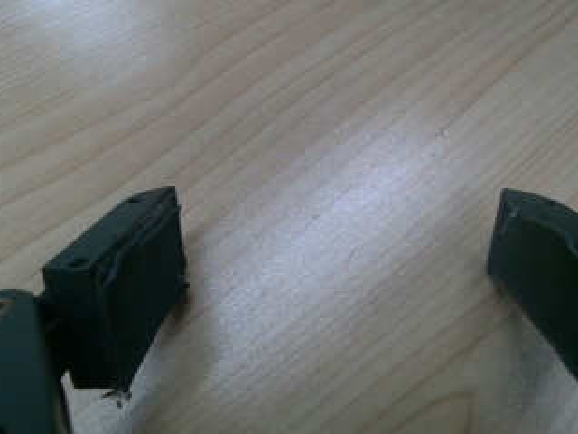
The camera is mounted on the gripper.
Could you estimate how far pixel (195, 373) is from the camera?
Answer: Approximately 9.4cm.
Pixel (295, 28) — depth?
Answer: Approximately 14.0cm.
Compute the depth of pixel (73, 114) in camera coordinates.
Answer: Approximately 12.7cm.
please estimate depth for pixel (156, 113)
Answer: Approximately 12.6cm.
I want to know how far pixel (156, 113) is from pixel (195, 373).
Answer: Approximately 7.9cm.
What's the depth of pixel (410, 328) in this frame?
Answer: Approximately 9.6cm.
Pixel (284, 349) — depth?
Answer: Approximately 9.5cm.
